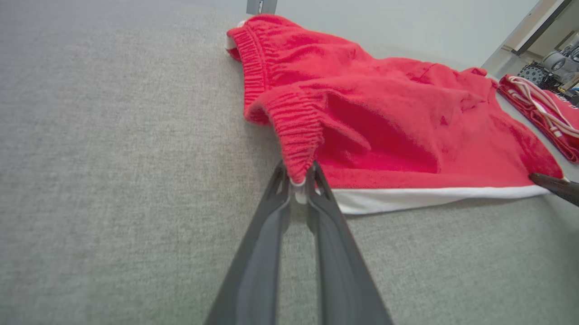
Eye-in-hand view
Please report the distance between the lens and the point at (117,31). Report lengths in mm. 189
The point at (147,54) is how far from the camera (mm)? 176
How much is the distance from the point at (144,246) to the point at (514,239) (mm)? 251
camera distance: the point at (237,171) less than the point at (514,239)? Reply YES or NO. YES
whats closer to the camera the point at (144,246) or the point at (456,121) point at (144,246)
